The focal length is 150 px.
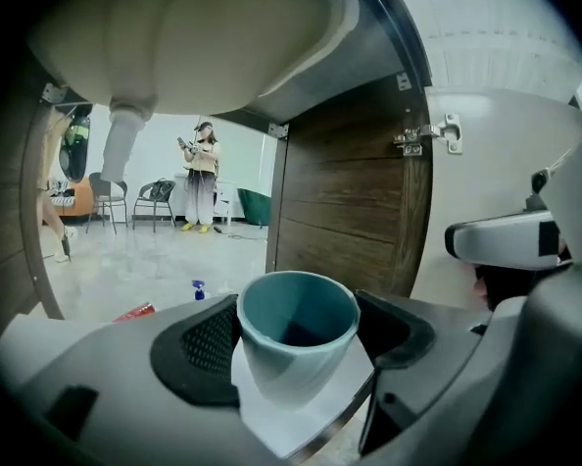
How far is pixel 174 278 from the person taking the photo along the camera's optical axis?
2.373 feet

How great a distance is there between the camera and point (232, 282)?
32.24 inches

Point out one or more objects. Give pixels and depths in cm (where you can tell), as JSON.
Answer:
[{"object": "wooden panel", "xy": [351, 200], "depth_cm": 27.6}, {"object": "teal cup", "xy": [298, 325]}, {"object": "basin", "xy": [193, 45]}, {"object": "person", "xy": [201, 181], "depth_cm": 164.2}, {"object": "drain pipe", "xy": [124, 141]}, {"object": "hinge", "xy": [453, 133]}]

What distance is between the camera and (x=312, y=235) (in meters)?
0.37

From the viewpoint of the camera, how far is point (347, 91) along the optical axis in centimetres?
24.5

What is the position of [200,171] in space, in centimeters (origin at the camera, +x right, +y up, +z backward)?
(-112.8, 75.4, -158.4)

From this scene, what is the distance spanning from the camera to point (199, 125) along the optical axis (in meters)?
2.17

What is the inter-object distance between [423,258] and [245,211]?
2.81m

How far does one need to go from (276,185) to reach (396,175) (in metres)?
0.37

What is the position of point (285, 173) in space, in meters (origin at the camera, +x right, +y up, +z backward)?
(-0.018, 0.190, -0.448)

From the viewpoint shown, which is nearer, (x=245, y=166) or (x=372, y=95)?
(x=372, y=95)

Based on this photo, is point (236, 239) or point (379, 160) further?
point (236, 239)

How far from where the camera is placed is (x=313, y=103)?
313mm

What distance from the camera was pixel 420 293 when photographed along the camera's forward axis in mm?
164

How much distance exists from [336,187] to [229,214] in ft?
8.19

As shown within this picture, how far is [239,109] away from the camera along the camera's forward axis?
352 mm

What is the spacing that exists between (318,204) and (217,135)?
3253 millimetres

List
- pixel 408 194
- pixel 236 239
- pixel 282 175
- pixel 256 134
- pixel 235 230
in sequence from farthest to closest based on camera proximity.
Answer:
pixel 256 134 → pixel 235 230 → pixel 236 239 → pixel 282 175 → pixel 408 194
